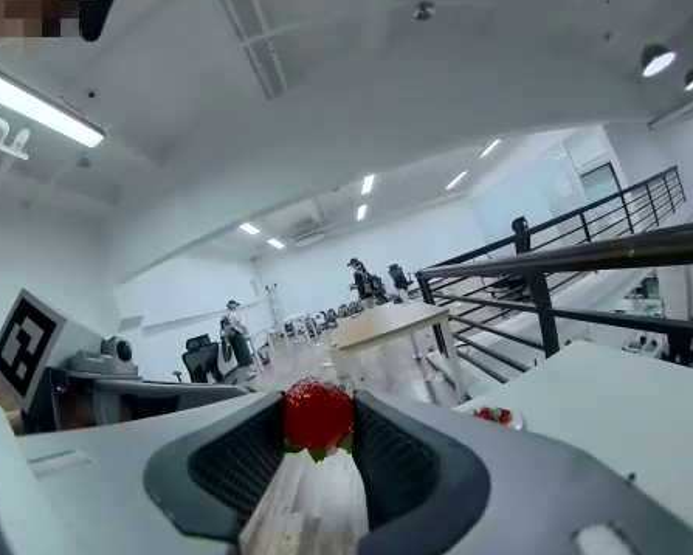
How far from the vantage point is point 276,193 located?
231.1cm

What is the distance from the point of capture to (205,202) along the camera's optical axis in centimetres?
227.7

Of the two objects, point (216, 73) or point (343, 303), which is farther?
point (343, 303)

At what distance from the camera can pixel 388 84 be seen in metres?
2.254

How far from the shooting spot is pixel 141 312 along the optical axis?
8.445ft

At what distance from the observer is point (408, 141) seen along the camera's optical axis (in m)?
2.345

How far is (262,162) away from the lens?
228.3cm

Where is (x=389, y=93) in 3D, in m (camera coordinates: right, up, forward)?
(0.542, 2.105, 2.268)

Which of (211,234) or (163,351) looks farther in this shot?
(163,351)

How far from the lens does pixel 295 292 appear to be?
544.3cm

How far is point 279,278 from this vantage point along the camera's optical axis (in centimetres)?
539.0

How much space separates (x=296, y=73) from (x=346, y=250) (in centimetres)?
375.0

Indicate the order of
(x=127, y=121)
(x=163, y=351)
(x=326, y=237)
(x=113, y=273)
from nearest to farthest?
(x=127, y=121)
(x=113, y=273)
(x=163, y=351)
(x=326, y=237)

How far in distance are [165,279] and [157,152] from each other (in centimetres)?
207.8

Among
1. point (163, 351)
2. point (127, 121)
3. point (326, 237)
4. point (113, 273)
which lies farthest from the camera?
point (326, 237)

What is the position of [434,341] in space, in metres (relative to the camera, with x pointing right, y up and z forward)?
(0.975, -0.699, 2.442)

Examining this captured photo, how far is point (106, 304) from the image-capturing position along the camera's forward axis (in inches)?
80.84

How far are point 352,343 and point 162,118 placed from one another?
2.965m

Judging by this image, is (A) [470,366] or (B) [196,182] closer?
(A) [470,366]

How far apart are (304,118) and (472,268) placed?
230.7 cm

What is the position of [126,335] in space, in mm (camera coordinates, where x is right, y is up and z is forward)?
(-2897, -781, 2247)

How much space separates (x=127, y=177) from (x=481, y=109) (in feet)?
15.043

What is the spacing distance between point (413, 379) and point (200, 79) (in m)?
3.750
